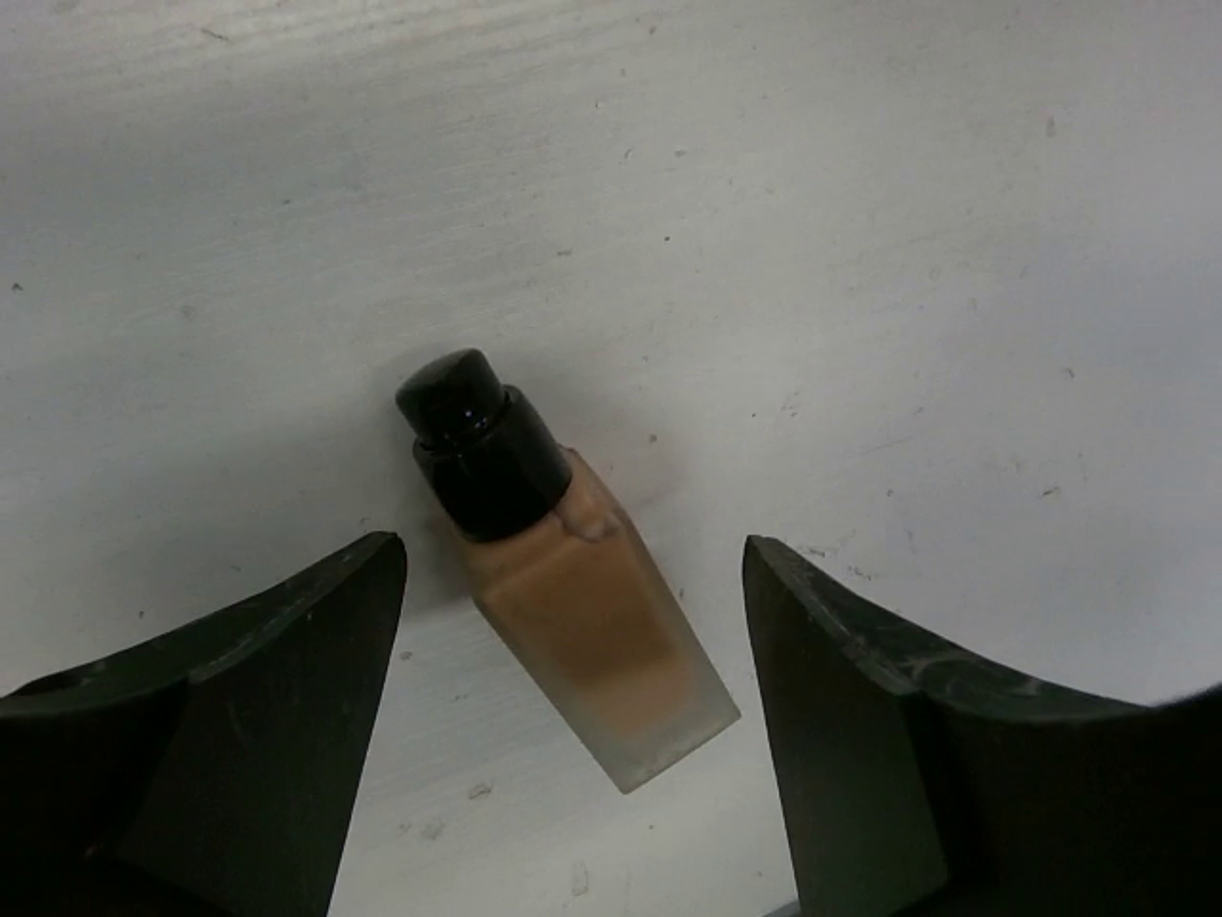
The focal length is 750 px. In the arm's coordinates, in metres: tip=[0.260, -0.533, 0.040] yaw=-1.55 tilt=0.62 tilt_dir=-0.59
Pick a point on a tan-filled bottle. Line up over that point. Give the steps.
Tan-filled bottle: pixel (596, 640)
Spot straight below the gripper: (569, 550)
Offset right in the image ≈ 0.000 m
Offset up in the image ≈ -0.012 m
Image right, in the arm's axes = (cos(yaw), sin(yaw)) = (cos(-1.55), sin(-1.55)) = (0.021, -1.000)
Image up, in the arm's axes = (-sin(yaw), cos(yaw)) = (1.000, 0.021)
Move = offset right × image right + offset up × image up = 0.000 × (0.021, -1.000) + (-0.012) × (1.000, 0.021) = (-0.012, 0.000) m
New position = tip + move = (0.260, -0.533) + (-0.012, 0.000) = (0.248, -0.533) m
Distance to move = √((-0.012)² + 0.000²) = 0.012 m
Lined up before moving (within 0.02 m)? 0.012 < 0.02, so yes
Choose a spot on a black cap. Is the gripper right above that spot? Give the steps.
Black cap: pixel (466, 434)
Spot straight below the gripper: (569, 550)
Offset right in the image ≈ -0.020 m
Offset up in the image ≈ 0.029 m
Image right, in the arm's axes = (cos(yaw), sin(yaw)) = (cos(-1.55), sin(-1.55)) = (0.021, -1.000)
Image up, in the arm's axes = (-sin(yaw), cos(yaw)) = (1.000, 0.021)
Move = offset right × image right + offset up × image up = -0.020 × (0.021, -1.000) + 0.029 × (1.000, 0.021) = (0.029, 0.021) m
New position = tip + move = (0.260, -0.533) + (0.029, 0.021) = (0.289, -0.512) m
Distance to move = √(0.029² + 0.021²) = 0.036 m
Lined up (within 0.02 m)? 0.036 ≥ 0.02, so no
